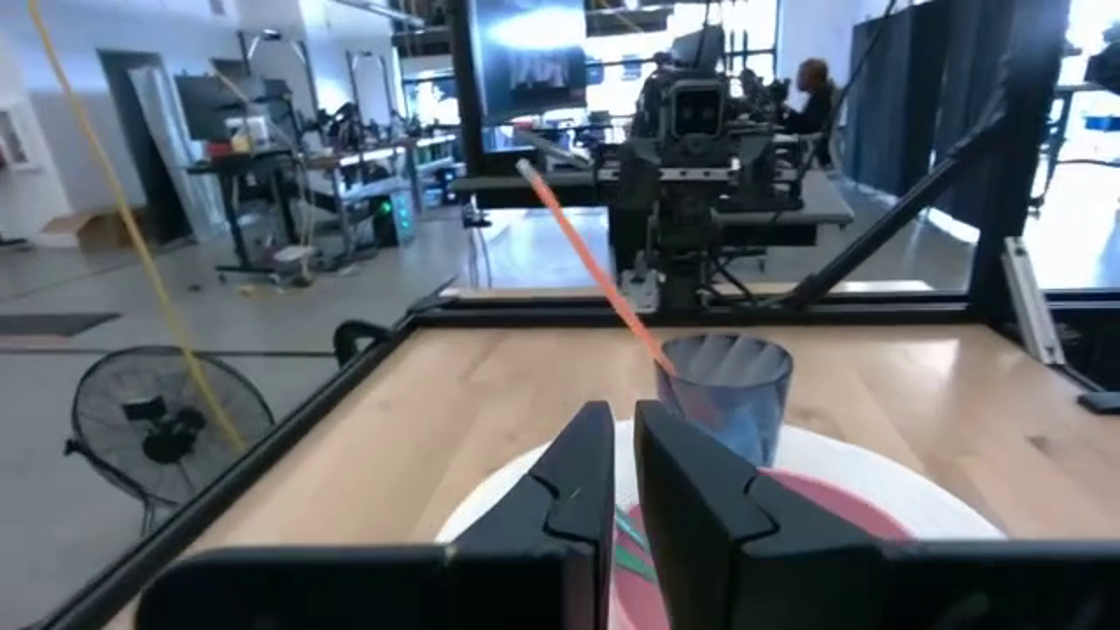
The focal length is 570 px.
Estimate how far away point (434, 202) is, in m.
5.776
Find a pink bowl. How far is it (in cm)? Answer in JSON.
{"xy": [636, 595], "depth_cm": 25.9}
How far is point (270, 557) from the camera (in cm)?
3.6
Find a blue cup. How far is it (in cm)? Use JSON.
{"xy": [725, 392], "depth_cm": 33.3}
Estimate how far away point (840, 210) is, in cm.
101.6
